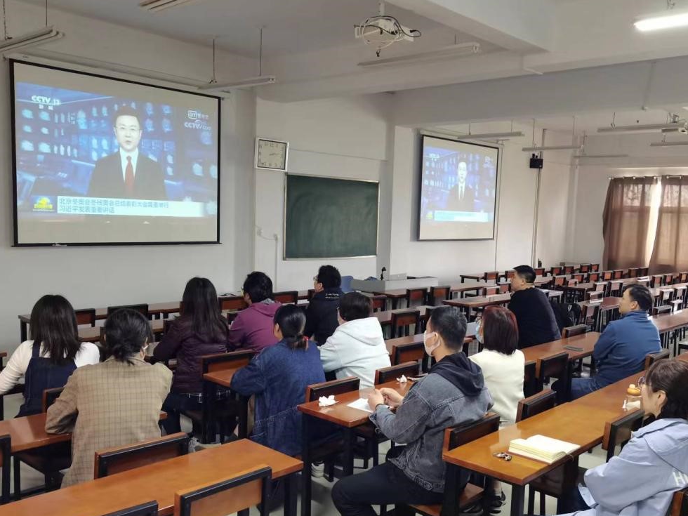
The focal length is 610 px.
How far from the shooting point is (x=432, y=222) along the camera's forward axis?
1088 centimetres

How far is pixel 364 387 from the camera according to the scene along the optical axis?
3613 millimetres

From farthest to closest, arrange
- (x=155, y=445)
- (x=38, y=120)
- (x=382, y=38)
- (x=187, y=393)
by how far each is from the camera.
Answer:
(x=38, y=120) > (x=382, y=38) > (x=187, y=393) > (x=155, y=445)

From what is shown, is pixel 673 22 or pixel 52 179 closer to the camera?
pixel 673 22

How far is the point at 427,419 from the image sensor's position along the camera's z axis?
2473mm

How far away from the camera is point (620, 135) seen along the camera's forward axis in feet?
42.3

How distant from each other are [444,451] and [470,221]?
9589 millimetres

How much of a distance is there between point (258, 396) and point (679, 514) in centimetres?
218

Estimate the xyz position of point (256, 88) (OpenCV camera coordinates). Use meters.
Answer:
(-1.16, -2.27, 8.35)

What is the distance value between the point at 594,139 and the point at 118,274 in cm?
1075

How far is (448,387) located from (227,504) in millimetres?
1014

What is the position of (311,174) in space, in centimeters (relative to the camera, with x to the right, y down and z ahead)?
(-47, -123, 912)

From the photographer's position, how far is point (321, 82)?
782cm

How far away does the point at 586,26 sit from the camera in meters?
5.52

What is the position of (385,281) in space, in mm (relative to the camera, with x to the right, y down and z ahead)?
(650, 372, 9314)

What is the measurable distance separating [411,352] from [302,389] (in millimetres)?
1616

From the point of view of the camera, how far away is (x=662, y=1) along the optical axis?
5016mm

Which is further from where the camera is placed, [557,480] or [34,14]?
[34,14]

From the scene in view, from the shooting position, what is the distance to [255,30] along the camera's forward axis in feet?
22.9

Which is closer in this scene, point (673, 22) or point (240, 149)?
point (673, 22)

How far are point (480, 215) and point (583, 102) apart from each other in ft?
14.9

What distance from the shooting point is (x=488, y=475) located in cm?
236

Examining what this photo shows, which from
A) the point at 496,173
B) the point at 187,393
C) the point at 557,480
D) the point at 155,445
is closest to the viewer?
the point at 155,445
